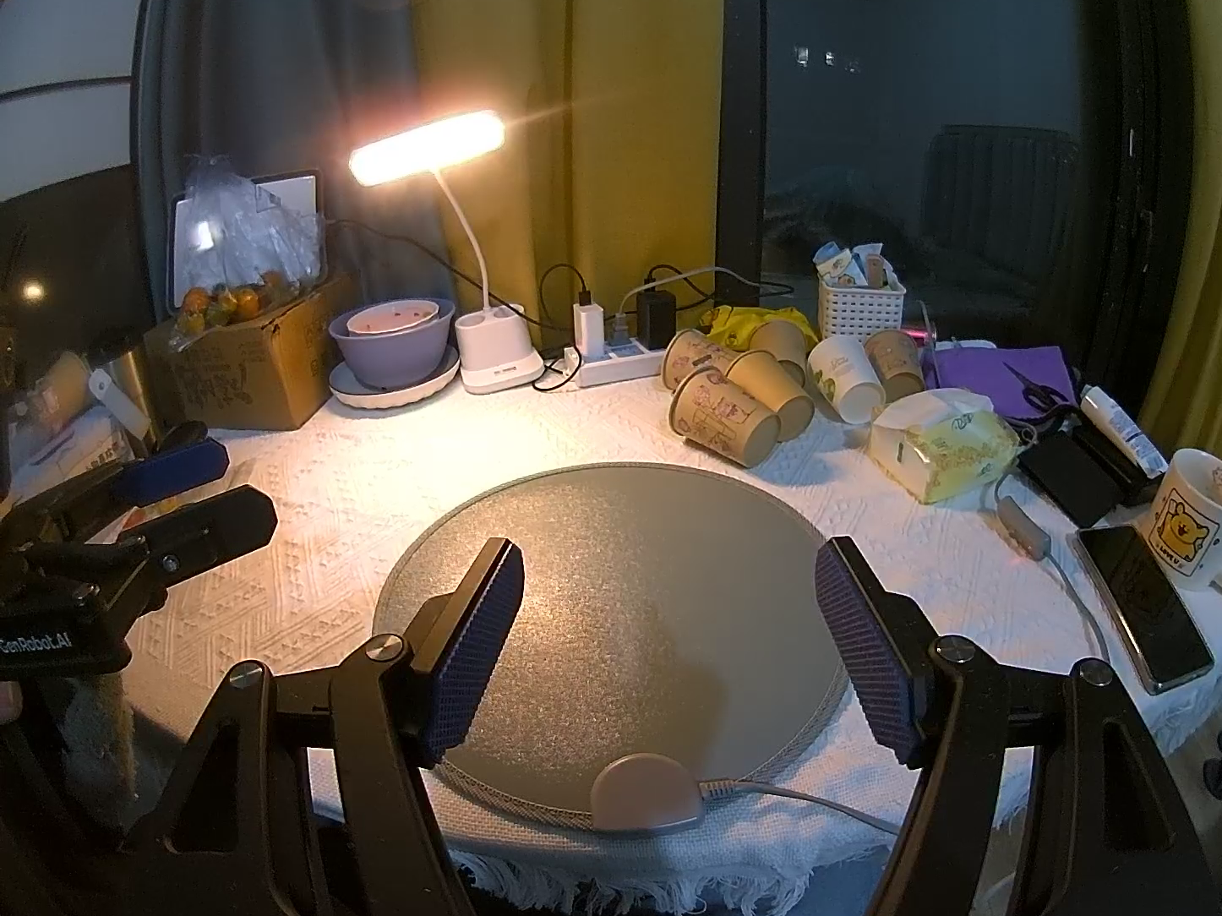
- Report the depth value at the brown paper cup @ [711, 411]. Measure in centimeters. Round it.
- 45 cm
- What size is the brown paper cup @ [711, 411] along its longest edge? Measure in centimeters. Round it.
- 10 cm
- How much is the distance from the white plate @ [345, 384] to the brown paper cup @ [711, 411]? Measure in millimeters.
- 442 mm
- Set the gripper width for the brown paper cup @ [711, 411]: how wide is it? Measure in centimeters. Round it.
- 6 cm
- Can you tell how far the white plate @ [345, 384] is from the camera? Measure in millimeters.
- 543 mm
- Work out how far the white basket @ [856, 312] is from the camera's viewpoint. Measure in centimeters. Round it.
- 58 cm
